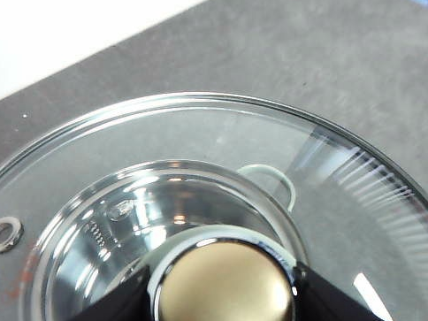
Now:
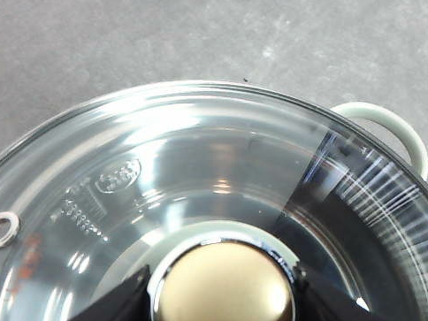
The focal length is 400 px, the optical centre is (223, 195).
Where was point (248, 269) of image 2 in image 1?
moved
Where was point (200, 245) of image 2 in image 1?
moved
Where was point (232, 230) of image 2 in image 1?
moved
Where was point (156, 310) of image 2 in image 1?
moved
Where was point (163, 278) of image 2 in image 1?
moved
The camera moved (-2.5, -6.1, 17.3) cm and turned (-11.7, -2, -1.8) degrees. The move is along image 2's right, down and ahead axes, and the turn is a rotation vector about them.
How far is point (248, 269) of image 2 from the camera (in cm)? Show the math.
Same point in image 1: it moved, so can't triangulate
Depth ≈ 10.8 cm
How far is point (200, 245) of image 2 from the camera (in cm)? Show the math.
Same point in image 1: it moved, so can't triangulate
Depth ≈ 11.1 cm
